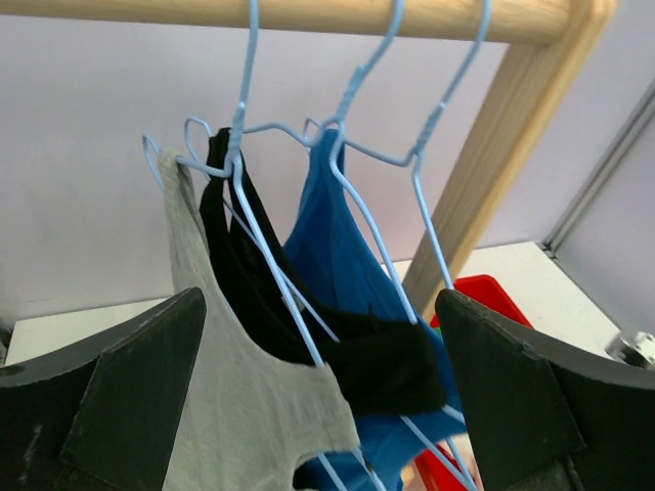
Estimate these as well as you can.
Q1. From where this photo was taken, how far away is the spot at pixel <316, 84>? No need to be exact. Use a full sentence.
A1. The depth of the spot at pixel <316, 84> is 21 in.

Q2. Need the closer of the spot at pixel <203, 202> and the spot at pixel <537, 186> to the camera. Use a full sentence.
A2. Of the spot at pixel <203, 202> and the spot at pixel <537, 186>, the camera is closer to the spot at pixel <203, 202>.

Q3. What depth does the camera see the spot at pixel <266, 100> at? No need to be exact. Use a full sentence.
A3. Looking through the camera, the spot at pixel <266, 100> is about 21 in away.

Q4. Find the distance between the spot at pixel <203, 202> and the spot at pixel <537, 186>. No need to be exact. Use a full sentence.
A4. The distance separating the spot at pixel <203, 202> and the spot at pixel <537, 186> is roughly 30 in.

